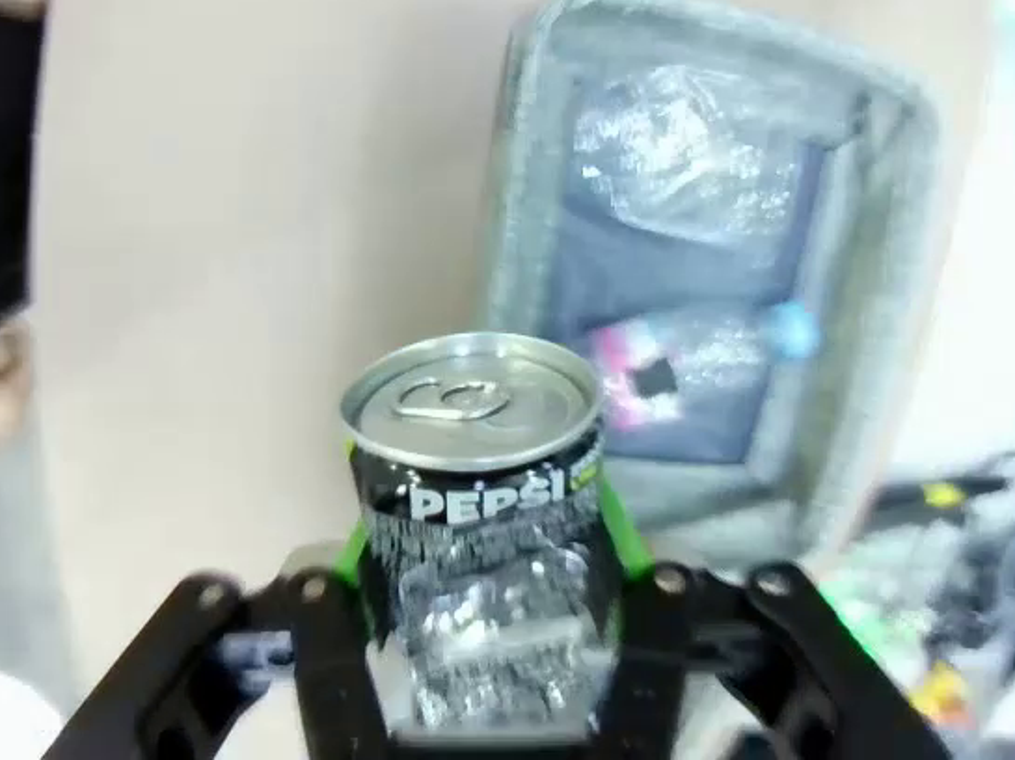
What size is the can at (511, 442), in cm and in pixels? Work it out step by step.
Real size ≈ 4.5 cm
Edges: (355, 474), (599, 425)
Size in pixels = √((599 − 355)² + (474 − 425)²) = 249 px
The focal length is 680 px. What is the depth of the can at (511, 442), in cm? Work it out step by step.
Depth = focal length × real size / size in pixels = 680 × 4.5 / 249 = 12.3 cm
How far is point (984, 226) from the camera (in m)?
0.505
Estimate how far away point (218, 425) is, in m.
0.403
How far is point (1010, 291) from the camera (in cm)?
52.3
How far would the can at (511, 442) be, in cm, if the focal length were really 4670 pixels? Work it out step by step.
Depth = focal length × real size / size in pixels = 4670 × 4.5 / 249 = 84.4 cm
